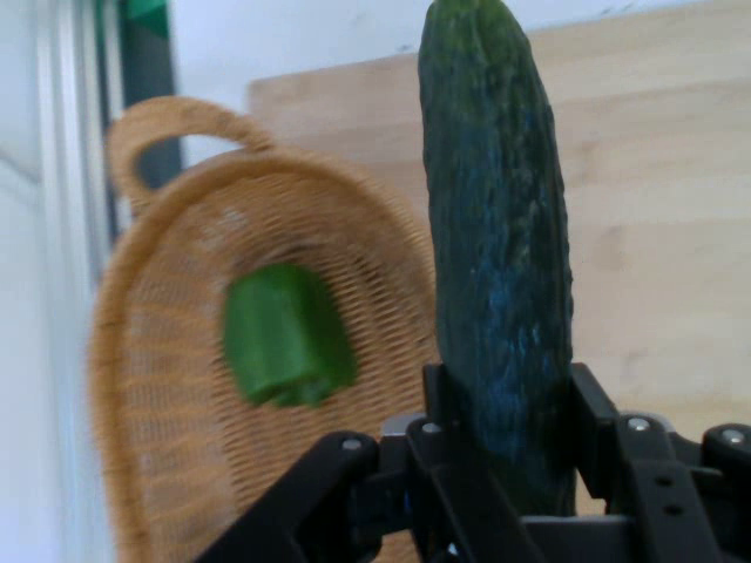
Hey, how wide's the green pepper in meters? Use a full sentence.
The green pepper is roughly 0.072m across.

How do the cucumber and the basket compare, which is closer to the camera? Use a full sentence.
Out of the cucumber and the basket, closest to the camera is the cucumber.

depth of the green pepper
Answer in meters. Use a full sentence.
The green pepper has a depth from the camera of 0.395m.

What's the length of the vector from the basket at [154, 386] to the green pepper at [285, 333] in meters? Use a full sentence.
The real-world distance between the basket and the green pepper is approximately 0.144m.

